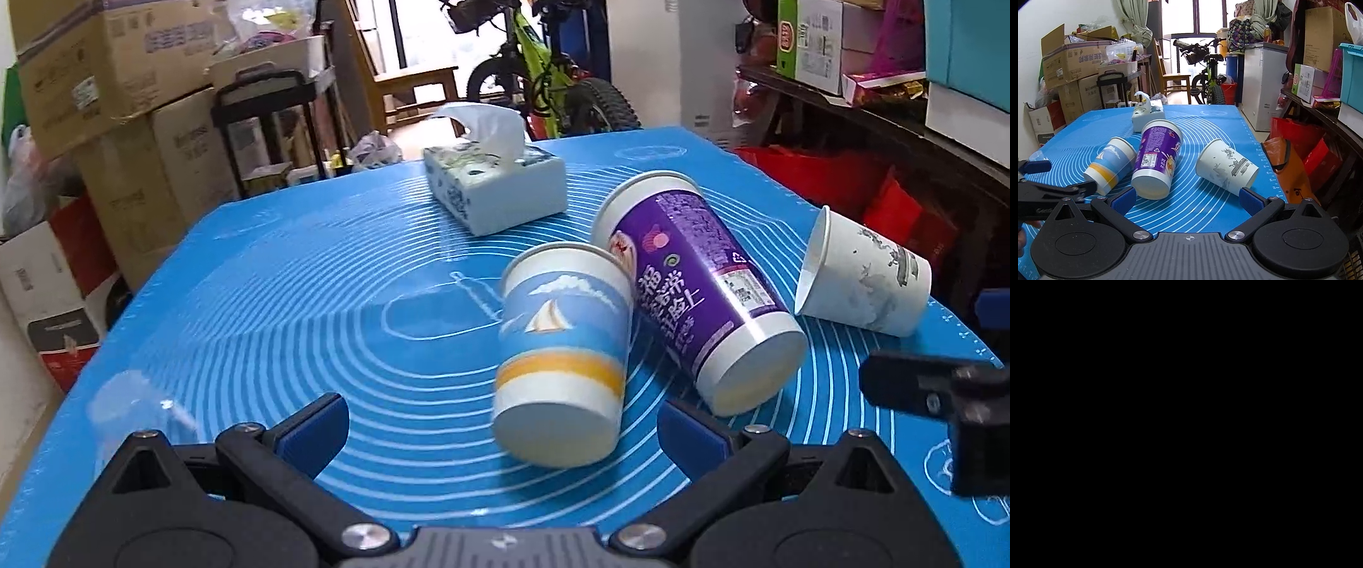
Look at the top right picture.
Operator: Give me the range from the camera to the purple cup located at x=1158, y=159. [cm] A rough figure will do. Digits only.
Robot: 22
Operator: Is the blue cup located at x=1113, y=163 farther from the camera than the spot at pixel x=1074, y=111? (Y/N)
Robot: N
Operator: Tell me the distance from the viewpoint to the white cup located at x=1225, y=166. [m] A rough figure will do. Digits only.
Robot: 0.21
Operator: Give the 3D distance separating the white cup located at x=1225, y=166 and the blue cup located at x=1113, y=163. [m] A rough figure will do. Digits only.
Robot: 0.17
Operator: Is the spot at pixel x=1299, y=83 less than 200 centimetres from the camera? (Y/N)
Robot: Y
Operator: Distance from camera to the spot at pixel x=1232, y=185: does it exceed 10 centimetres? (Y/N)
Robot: Y
